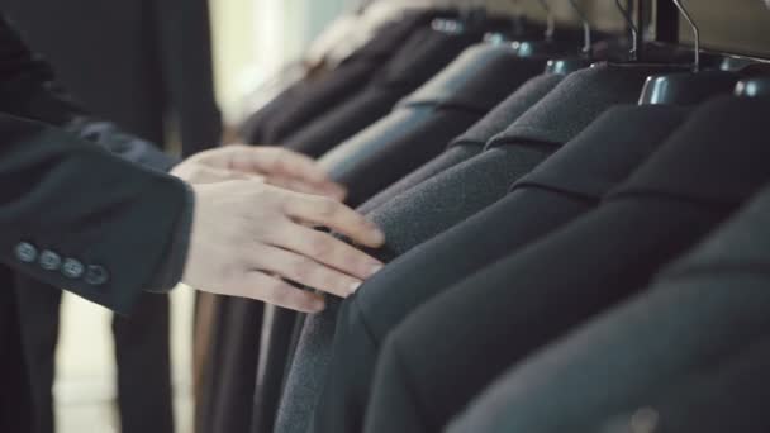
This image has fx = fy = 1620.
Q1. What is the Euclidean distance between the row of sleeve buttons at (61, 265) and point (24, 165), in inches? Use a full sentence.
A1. Point (24, 165) lies at a distance from the row of sleeve buttons at (61, 265) of about 3 inches.

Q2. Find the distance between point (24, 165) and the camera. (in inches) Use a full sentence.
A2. The distance from the camera to point (24, 165) is 44 inches.

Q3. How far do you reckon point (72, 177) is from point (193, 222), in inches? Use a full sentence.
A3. Measured in 3D, the distance from point (72, 177) to point (193, 222) is 4 inches.

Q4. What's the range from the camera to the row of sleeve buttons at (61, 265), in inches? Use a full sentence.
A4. The distance from the camera to the row of sleeve buttons at (61, 265) is 45 inches.

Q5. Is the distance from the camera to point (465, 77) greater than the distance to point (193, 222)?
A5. yes

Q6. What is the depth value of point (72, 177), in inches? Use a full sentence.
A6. From the viewpoint of this photo, point (72, 177) is 44 inches away.

